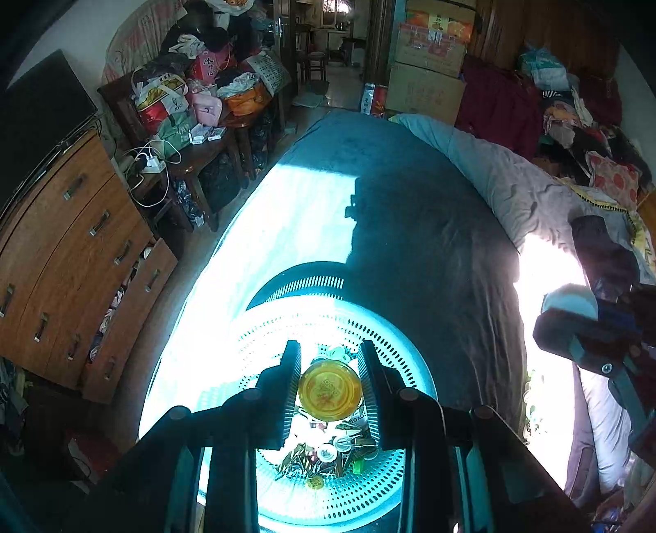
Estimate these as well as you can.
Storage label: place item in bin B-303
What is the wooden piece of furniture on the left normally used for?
It is normally used for storing clothes and other belongings in its drawers.
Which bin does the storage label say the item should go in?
Bin B-303
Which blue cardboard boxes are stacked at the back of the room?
The stacked cardboard boxes at the back are brown, not blue.
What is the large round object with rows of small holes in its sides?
It is a plastic basket holding a mix of small items.
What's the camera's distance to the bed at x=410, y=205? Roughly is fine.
0.67 meters
